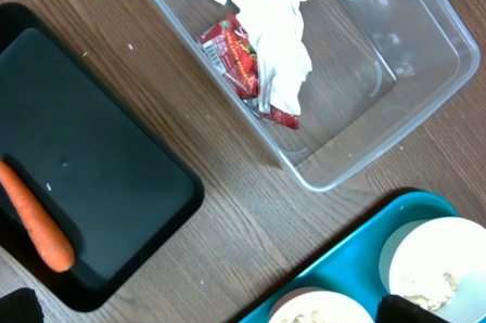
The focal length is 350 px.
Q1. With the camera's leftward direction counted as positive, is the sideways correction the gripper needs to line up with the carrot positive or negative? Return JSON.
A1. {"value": "positive"}

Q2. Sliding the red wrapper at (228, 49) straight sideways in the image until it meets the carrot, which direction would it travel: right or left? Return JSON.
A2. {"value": "left"}

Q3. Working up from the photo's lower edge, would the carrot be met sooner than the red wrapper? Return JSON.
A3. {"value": "yes"}

